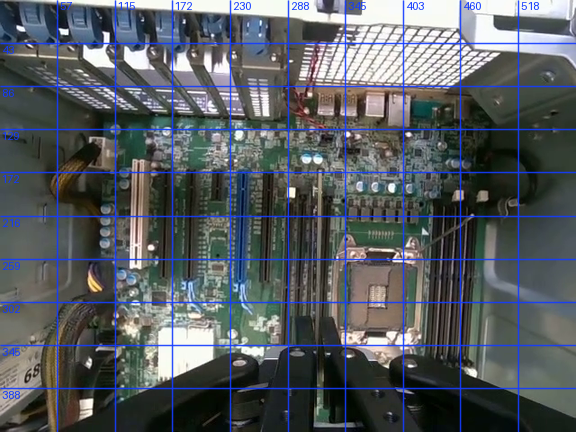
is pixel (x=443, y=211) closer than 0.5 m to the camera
Yes

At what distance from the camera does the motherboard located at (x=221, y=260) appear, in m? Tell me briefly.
The distance from the camera to the motherboard located at (x=221, y=260) is 0.295 m.

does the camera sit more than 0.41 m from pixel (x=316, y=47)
No

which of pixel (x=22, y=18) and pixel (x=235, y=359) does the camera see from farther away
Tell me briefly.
Of pixel (x=22, y=18) and pixel (x=235, y=359), the more remote from the camera is pixel (x=22, y=18).

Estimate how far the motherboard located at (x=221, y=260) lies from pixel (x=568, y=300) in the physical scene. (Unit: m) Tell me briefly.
A string stretched from pixel (x=568, y=300) to the motherboard located at (x=221, y=260) would measure 0.242 m.

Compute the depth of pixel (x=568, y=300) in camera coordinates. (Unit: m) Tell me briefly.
Looking through the camera, pixel (x=568, y=300) is about 0.217 m away.

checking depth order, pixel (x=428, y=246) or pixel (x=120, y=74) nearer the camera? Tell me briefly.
Of pixel (x=428, y=246) and pixel (x=120, y=74), the camera is closer to pixel (x=120, y=74).

